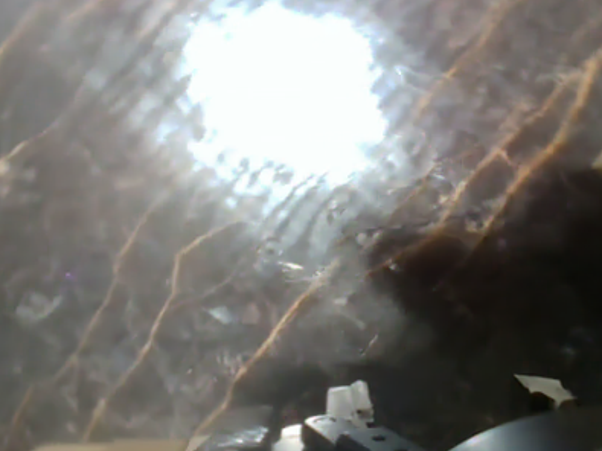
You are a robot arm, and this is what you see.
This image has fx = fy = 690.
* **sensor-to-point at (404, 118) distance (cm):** 26.2
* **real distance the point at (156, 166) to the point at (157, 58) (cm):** 4.1
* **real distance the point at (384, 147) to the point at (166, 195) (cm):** 8.6
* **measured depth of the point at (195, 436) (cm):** 27.6
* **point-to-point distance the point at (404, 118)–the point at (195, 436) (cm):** 15.0
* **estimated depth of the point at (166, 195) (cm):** 26.9
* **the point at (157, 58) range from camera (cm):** 26.5
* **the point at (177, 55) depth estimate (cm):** 26.4
